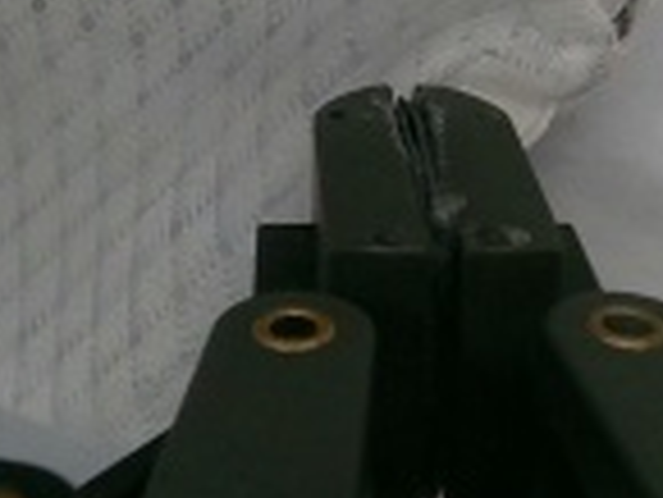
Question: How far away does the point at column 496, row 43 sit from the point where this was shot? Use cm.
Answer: About 11.5 cm

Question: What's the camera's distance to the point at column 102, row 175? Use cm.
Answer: About 13.8 cm

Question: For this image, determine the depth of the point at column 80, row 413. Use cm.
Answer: About 12.6 cm

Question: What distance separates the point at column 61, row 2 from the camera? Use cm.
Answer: About 13.9 cm

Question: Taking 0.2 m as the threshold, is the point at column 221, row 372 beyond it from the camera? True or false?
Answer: False

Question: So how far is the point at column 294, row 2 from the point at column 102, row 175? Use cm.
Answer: About 3.7 cm

